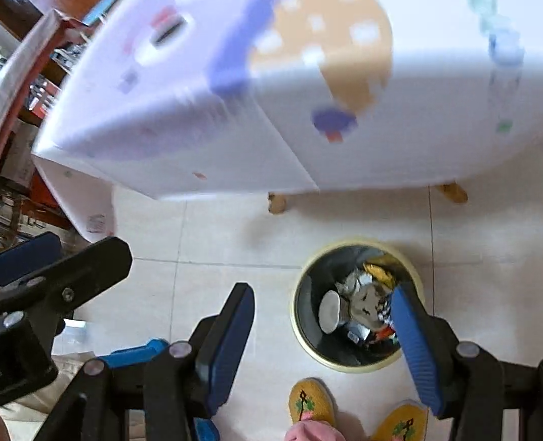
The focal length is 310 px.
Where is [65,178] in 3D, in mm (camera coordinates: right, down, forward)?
(-313, -57, 386)

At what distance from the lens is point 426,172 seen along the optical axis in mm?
238

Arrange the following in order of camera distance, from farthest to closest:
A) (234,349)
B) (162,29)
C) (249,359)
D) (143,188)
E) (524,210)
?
1. (249,359)
2. (524,210)
3. (143,188)
4. (162,29)
5. (234,349)

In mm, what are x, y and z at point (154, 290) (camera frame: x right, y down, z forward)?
(-415, 242, 1010)

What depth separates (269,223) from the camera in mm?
890

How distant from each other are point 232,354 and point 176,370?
0.03m

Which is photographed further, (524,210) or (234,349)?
(524,210)

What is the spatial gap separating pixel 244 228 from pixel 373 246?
1.578 feet

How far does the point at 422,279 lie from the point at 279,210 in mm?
418

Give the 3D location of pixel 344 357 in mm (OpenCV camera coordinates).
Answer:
(143, 286, 584)

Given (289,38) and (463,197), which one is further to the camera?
(463,197)

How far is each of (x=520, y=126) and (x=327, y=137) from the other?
138 millimetres

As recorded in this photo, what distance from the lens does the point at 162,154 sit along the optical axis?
0.27 m

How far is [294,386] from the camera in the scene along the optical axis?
0.70m

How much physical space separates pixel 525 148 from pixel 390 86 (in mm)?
133

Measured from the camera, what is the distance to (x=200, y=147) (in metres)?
0.25

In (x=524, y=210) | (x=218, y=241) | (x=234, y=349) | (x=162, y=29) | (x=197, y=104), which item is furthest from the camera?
(x=218, y=241)

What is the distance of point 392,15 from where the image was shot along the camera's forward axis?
0.464 ft

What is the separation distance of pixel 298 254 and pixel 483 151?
659 millimetres

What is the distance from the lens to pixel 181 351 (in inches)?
3.23

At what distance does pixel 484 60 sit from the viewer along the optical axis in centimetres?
11.3

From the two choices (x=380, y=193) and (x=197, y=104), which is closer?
(x=197, y=104)

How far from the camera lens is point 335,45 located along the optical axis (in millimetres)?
149
